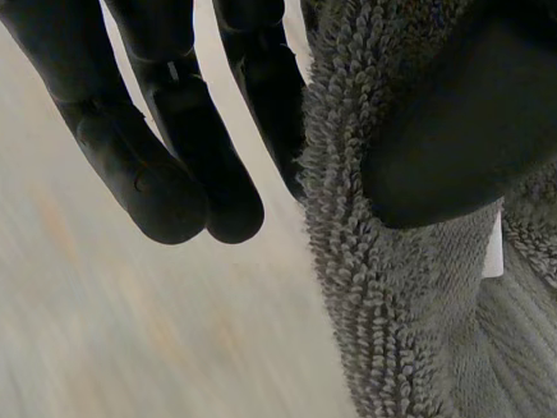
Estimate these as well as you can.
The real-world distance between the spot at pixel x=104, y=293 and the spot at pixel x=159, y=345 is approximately 3.0 in.
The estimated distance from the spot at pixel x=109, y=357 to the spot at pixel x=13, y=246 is 5.7 in.
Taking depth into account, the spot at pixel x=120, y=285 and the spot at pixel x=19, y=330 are 4.0 in apart.
